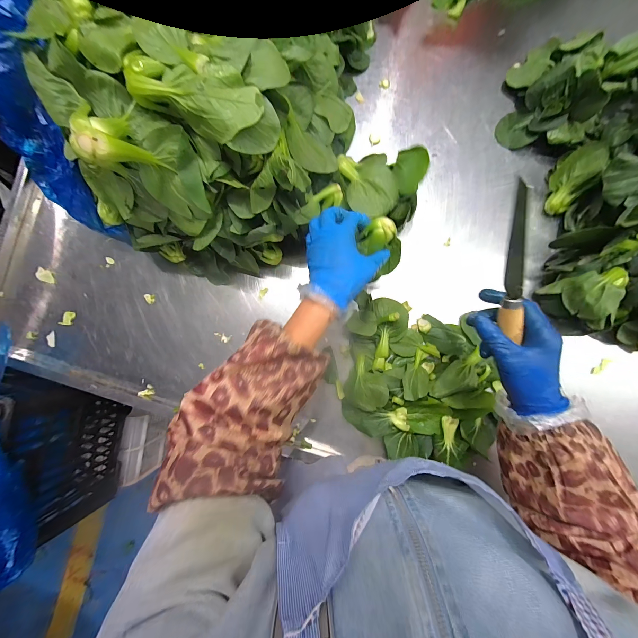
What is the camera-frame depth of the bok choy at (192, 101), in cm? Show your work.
Opposite edges: (122, 61), (280, 131)
Real span parallel to the image plane ≈ 18.8 cm
Span in pixels = √((280 - 122)² + (131 - 61)²) = 173 px
Focal length ≈ 270 px
Distance = focal length · real span / span in pixels = 270 · 18.8 / 173 = 29.3 cm
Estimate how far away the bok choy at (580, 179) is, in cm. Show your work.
Opposite edges: (543, 210), (608, 148)
Real span parallel to the image plane ≈ 13.4 cm
Span in pixels = √((608 - 543)² + (210 - 148)²) = 90 px
Distance = focal length · real span / span in pixels = 270 · 13.4 / 90 = 40.2 cm
